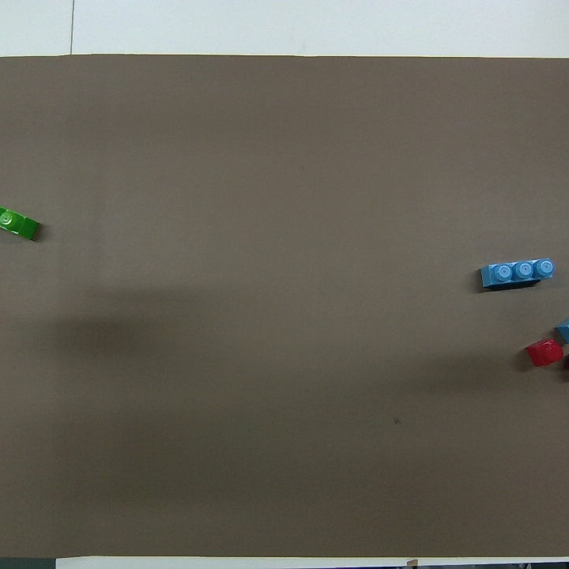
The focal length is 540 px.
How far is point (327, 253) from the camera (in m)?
0.86
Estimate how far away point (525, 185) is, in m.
0.88
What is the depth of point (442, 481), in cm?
82.0
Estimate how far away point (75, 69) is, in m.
0.89
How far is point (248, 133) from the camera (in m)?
0.89
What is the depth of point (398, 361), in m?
0.84
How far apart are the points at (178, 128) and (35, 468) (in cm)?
57.4
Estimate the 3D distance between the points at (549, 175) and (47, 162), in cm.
81.7
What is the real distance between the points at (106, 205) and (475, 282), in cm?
60.4
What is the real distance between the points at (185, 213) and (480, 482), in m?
0.62
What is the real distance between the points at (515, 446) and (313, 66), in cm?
68.6
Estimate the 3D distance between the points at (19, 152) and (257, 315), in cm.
47.1
